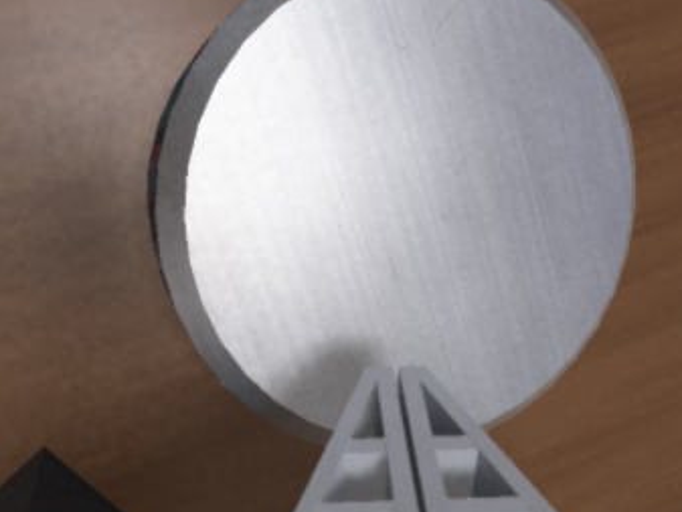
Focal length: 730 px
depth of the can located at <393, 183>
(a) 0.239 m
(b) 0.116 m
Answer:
b
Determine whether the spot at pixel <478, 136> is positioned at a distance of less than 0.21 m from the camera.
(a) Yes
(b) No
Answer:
a
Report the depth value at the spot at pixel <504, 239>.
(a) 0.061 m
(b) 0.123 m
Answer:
b
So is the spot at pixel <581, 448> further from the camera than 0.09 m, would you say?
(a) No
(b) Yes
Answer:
b
